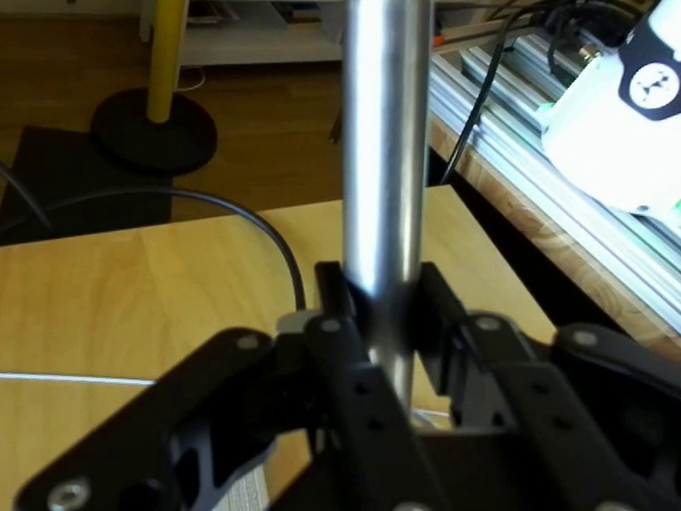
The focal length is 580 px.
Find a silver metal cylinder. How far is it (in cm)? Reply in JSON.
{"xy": [388, 23], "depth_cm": 12.6}
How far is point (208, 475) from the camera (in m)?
0.105
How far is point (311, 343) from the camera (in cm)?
12.1
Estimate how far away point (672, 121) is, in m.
0.493
